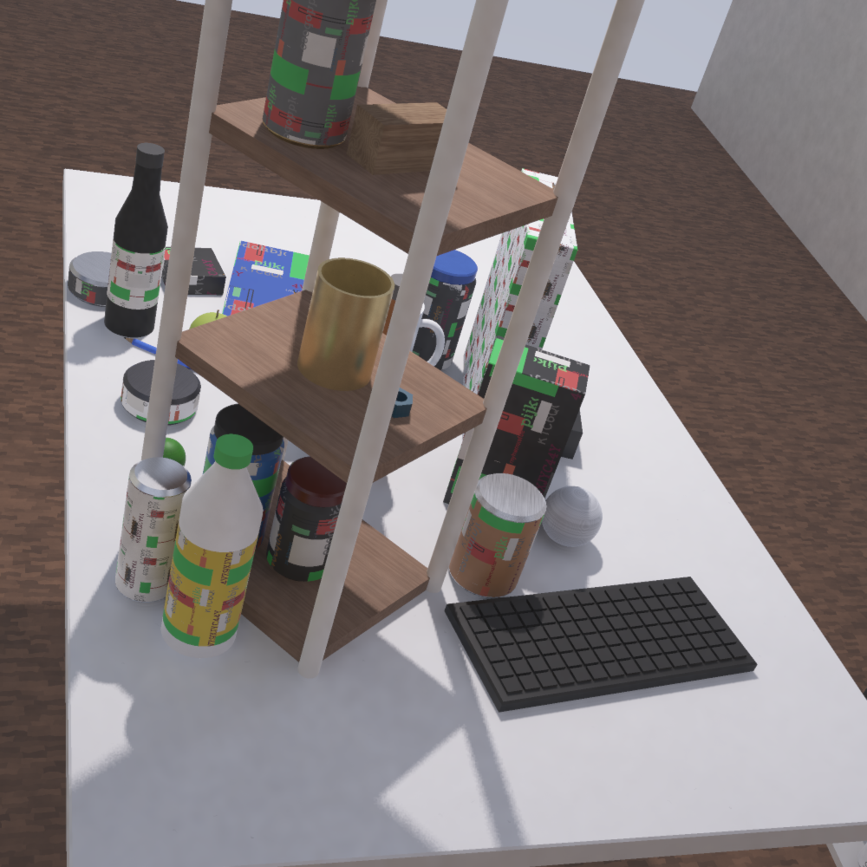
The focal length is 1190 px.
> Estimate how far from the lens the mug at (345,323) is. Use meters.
Approximately 0.99 m.
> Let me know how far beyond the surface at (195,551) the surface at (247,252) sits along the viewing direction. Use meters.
Approximately 0.66 m.
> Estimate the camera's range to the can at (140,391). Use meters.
Approximately 1.28 m.
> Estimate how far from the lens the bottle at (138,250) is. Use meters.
Approximately 1.36 m.
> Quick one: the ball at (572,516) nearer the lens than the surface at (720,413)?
Yes.
